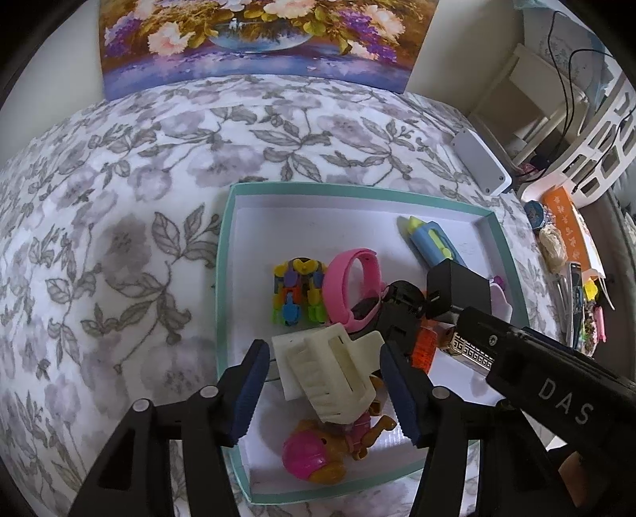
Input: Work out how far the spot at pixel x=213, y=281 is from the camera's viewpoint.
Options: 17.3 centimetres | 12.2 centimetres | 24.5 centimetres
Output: 17.3 centimetres
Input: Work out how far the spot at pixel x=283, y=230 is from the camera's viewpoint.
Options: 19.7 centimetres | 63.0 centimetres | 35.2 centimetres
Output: 19.7 centimetres
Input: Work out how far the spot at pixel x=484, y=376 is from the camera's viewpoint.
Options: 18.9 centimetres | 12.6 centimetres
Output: 18.9 centimetres
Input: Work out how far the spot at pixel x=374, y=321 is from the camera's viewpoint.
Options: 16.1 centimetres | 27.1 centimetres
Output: 16.1 centimetres
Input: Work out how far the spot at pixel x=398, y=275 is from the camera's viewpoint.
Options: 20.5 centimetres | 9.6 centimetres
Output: 20.5 centimetres
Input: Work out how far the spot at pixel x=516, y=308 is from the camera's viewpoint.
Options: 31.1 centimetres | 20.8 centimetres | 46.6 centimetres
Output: 20.8 centimetres
